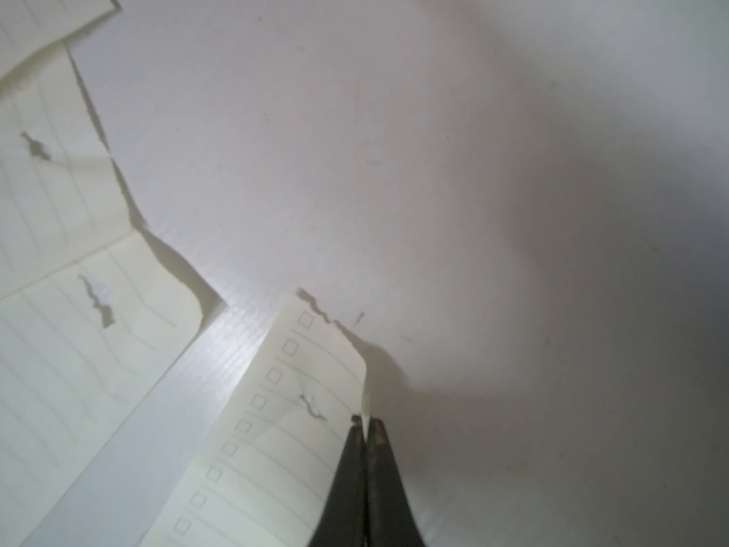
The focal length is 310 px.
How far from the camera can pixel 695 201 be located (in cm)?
11.2

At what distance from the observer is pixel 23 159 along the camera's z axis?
0.332 feet

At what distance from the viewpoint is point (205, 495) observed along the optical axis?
0.341 ft

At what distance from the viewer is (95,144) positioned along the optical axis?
10.2cm

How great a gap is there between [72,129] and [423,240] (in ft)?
0.409

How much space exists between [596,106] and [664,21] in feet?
0.129

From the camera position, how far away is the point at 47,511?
103mm

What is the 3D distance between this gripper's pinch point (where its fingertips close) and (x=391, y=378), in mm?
21

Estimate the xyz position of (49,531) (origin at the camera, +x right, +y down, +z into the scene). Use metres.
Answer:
(-0.106, 0.081, 0.103)

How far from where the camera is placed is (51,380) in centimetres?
10.3

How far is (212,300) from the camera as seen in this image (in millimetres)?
104

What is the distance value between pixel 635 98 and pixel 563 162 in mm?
35

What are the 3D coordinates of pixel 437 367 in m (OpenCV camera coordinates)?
(0.026, 0.031, 0.109)

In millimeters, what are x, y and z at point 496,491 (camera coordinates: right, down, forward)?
(47, 72, 111)

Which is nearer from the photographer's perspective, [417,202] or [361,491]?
[361,491]

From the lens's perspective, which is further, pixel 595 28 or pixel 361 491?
pixel 595 28

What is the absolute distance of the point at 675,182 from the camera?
11.2 centimetres

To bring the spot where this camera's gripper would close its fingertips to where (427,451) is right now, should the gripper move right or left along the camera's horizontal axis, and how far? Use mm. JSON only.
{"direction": "right", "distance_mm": 23}

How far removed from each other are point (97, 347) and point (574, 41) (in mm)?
194

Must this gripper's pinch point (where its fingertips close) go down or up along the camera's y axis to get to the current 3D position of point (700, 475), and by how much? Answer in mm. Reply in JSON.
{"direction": "down", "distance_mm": 19}

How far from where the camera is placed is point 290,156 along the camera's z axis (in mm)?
104

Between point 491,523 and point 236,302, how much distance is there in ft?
0.380

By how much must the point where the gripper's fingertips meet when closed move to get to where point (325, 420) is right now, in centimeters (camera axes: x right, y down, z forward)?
(-1.3, -0.2, 0.9)

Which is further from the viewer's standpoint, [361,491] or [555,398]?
[555,398]

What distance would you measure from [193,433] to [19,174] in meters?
0.100
